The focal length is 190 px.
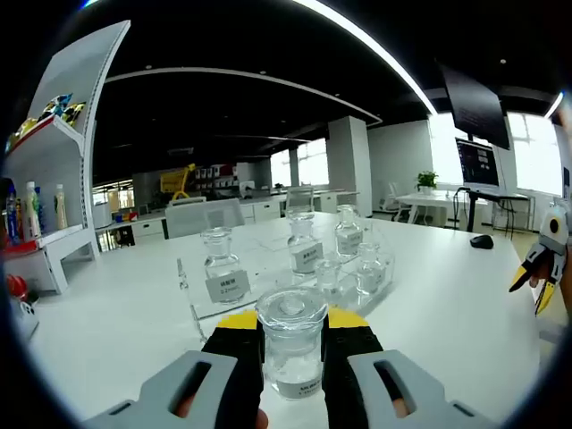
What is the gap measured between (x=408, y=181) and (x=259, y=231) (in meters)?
4.458

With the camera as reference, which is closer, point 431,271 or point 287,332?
point 287,332

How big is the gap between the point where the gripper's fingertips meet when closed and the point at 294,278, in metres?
0.120

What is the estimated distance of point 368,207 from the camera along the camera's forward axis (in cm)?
416.5

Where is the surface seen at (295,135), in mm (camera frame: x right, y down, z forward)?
(85, -2387, 5106)

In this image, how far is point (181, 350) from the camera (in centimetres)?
17.8

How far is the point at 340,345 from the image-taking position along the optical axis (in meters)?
0.063

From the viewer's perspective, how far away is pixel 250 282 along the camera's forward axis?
21.7cm

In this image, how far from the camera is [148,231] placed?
66.94 inches

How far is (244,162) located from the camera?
547.9 cm

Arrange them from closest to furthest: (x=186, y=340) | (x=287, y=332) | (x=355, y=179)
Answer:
(x=287, y=332)
(x=186, y=340)
(x=355, y=179)

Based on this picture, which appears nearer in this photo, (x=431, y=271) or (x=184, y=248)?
(x=431, y=271)

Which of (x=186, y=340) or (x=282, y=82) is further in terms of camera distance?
(x=282, y=82)

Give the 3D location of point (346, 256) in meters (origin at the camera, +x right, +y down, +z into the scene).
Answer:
(0.091, 0.066, 0.305)

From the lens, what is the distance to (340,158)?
13.371ft

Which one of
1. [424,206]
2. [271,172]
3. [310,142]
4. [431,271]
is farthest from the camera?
[271,172]

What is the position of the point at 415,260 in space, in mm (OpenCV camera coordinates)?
(317, 110, 405)

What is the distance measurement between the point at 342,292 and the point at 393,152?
5010mm

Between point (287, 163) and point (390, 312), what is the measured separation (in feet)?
18.535

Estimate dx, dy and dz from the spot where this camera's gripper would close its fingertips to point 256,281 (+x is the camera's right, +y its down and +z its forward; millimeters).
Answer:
(-41, 27, 96)

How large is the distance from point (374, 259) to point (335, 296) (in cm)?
11.0

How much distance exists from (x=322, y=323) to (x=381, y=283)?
268 millimetres

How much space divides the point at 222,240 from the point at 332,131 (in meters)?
4.580

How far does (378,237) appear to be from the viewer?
2.091ft

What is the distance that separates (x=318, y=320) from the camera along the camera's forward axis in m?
0.082

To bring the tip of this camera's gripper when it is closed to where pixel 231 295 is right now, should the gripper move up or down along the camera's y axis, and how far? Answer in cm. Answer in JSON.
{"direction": "down", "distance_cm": 3.8}

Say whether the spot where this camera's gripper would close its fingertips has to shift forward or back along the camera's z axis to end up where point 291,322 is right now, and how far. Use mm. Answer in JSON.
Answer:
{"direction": "back", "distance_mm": 42}
